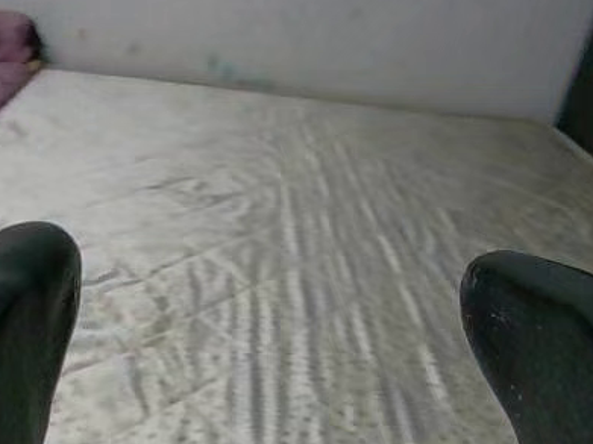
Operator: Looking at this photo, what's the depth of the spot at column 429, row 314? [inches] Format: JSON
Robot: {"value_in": 31}
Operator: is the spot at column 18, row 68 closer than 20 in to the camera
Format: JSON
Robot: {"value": false}
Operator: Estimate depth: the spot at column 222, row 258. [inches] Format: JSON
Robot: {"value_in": 32}
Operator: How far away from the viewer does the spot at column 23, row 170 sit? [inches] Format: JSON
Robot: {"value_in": 37}
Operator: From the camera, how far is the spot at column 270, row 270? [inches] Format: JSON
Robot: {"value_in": 32}
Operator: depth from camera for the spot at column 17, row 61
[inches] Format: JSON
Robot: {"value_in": 50}
